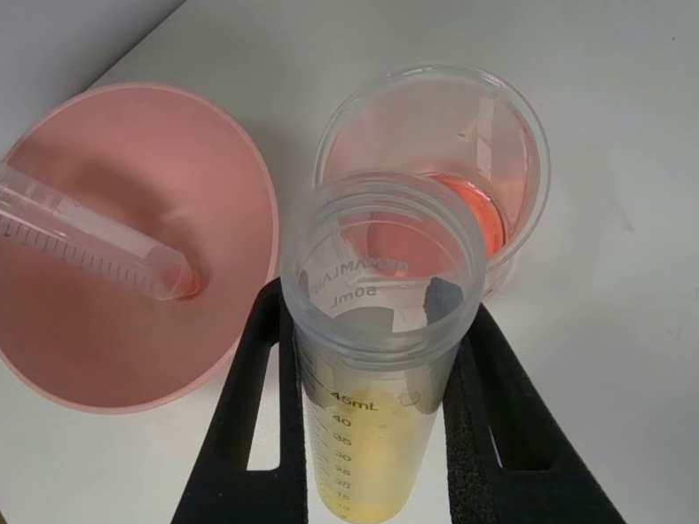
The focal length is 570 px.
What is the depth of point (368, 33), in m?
0.319
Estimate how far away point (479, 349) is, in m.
0.105
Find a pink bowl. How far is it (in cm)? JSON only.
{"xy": [139, 149], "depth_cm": 29.7}
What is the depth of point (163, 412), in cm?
32.1
